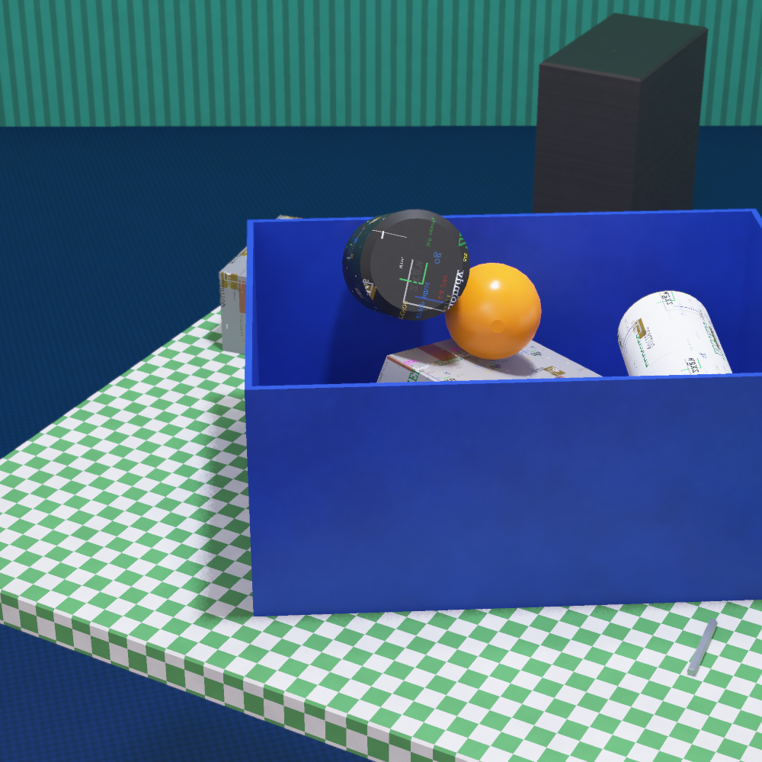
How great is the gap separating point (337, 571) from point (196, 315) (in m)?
2.175

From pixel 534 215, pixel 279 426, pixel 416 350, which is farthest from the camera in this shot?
pixel 534 215

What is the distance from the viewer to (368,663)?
44.53 inches

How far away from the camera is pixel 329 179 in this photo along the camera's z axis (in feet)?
12.723

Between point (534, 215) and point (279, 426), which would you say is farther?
point (534, 215)

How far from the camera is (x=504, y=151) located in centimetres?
402.6

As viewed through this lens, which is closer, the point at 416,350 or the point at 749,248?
the point at 416,350

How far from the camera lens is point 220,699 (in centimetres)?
113.7

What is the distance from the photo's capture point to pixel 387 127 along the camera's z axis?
4.156 m

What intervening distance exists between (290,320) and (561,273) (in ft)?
0.681

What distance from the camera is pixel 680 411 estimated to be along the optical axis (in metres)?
1.119

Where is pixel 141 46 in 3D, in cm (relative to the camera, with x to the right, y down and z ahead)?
(-54.5, -76.0, 407.0)

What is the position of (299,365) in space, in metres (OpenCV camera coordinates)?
(-0.062, -0.012, 1.377)

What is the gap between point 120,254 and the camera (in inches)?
139.21

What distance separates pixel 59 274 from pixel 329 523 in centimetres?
240.1

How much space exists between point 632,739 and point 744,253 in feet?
1.444

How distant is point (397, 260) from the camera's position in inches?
45.94

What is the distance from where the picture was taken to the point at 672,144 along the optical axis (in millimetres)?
2858

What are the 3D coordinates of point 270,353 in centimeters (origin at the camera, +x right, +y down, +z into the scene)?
(-8.5, -2.1, 137.0)

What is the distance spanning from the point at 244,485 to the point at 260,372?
0.103 metres

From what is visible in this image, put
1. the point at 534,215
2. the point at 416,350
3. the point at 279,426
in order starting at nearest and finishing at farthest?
the point at 279,426, the point at 416,350, the point at 534,215

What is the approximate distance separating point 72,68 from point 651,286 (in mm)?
2951

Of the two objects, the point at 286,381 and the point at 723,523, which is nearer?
the point at 723,523
